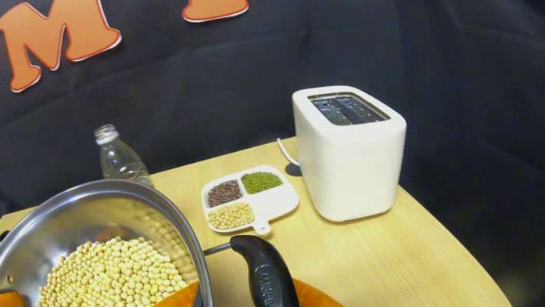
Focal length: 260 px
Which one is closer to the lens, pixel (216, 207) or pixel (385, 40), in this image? For pixel (216, 207) versus pixel (385, 40), closer to the camera is pixel (216, 207).
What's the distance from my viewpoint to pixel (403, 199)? Seen from the camera, pixel (403, 199) lies at a depth of 36.0 cm.
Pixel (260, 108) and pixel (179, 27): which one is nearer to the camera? Of pixel (179, 27) and pixel (260, 108), the one nearer the lens is pixel (179, 27).
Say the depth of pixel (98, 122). Looking through the camera, pixel (98, 122) is about 51.1 cm away.
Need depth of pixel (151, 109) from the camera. Seen from the camera, pixel (151, 109) lies at a depth of 55.1 cm.
